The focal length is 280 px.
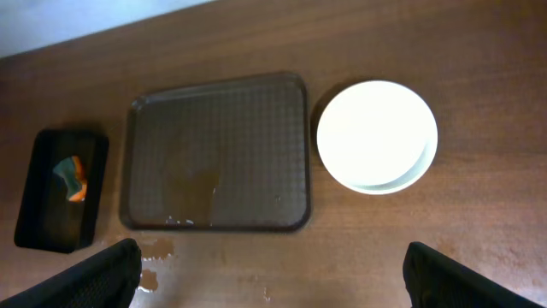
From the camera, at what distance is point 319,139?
1.590 feet

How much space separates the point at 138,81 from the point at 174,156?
8.75 inches

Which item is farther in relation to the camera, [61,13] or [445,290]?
[61,13]

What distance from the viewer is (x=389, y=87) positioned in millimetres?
469

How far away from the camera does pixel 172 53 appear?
2.128 ft

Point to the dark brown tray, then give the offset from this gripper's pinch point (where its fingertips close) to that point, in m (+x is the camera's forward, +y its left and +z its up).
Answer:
(218,152), offset (0.466, 0.106, 0.035)

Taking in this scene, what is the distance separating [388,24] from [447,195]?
325mm

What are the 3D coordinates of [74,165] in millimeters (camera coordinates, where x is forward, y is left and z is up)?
(628, 448, -29)

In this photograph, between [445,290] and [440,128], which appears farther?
[440,128]

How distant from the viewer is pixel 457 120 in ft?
1.486

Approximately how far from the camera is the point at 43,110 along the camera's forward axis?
2.397ft

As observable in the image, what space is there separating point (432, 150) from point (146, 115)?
0.579m

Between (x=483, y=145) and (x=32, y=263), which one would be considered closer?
(x=483, y=145)

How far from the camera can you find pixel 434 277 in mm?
78

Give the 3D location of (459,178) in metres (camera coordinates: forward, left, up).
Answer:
(0.435, -0.298, -0.040)

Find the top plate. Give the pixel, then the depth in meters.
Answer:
(376,135), 0.474 meters

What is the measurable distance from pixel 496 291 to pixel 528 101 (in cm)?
52.3

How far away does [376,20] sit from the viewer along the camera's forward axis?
0.527 m

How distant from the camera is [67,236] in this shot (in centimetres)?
62.1
